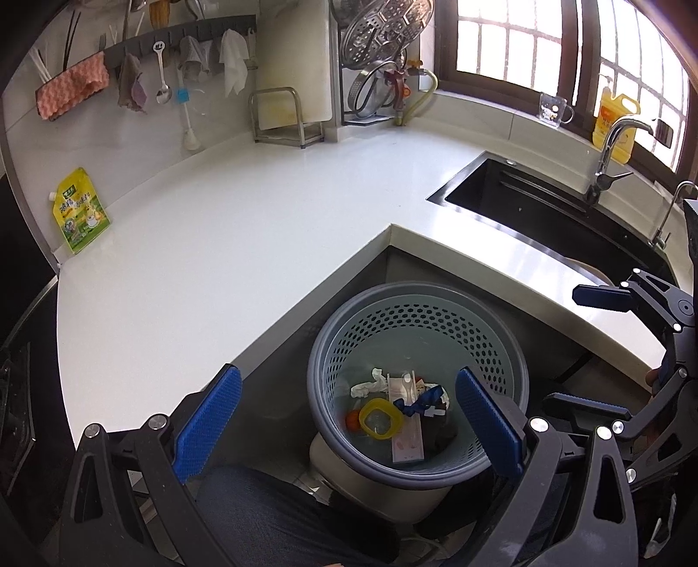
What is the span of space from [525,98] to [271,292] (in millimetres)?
936

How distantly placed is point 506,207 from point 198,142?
2.830ft

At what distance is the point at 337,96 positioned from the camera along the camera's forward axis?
0.544m

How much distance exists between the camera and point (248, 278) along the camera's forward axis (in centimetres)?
28.3

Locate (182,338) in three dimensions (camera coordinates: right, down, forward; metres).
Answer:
(-0.169, 0.047, 0.230)

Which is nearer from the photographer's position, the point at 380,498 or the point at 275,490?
the point at 275,490

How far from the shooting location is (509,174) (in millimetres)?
568

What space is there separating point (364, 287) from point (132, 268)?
364 millimetres

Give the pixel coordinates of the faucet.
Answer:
(603, 168)

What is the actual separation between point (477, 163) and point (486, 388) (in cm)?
62.0

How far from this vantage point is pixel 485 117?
597mm

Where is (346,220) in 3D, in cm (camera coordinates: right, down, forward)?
(-0.4, -9.7, 35.6)

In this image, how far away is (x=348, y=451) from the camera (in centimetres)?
22.4

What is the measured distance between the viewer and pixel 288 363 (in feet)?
1.019

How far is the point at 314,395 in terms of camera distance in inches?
10.40

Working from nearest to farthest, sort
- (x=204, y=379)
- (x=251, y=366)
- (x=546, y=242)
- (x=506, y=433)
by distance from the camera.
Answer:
1. (x=506, y=433)
2. (x=204, y=379)
3. (x=251, y=366)
4. (x=546, y=242)

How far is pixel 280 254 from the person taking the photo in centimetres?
31.0

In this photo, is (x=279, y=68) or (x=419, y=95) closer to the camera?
(x=279, y=68)
